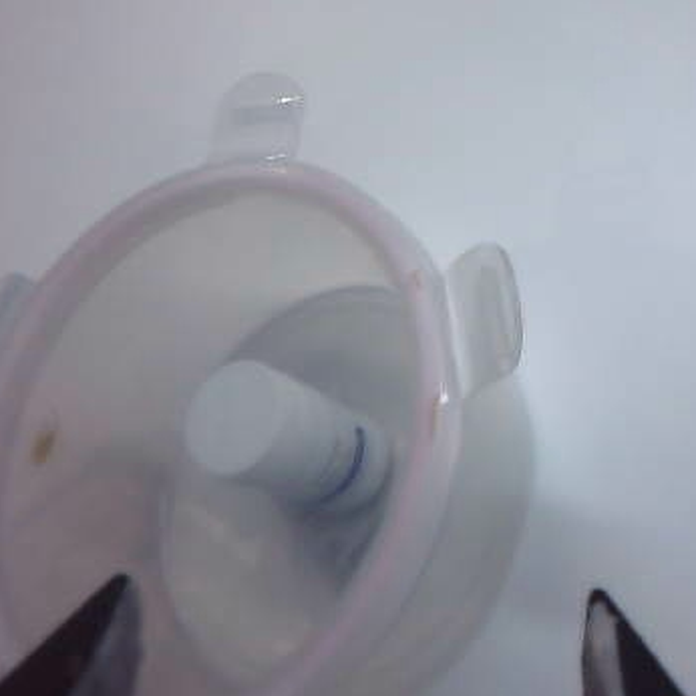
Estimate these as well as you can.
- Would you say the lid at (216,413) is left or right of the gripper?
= left
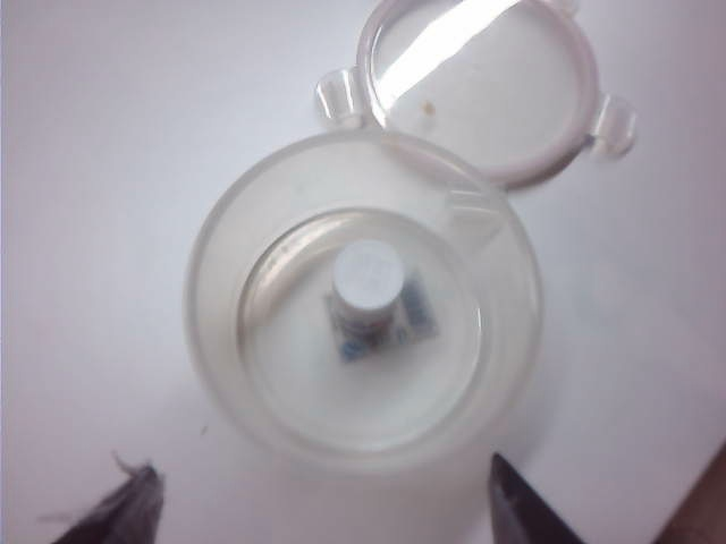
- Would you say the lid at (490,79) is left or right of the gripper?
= right
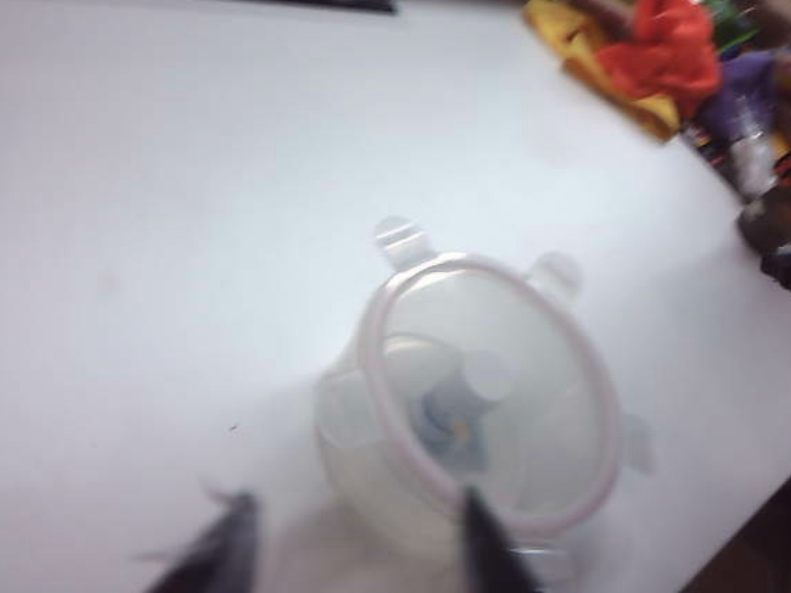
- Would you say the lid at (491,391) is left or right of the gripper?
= right
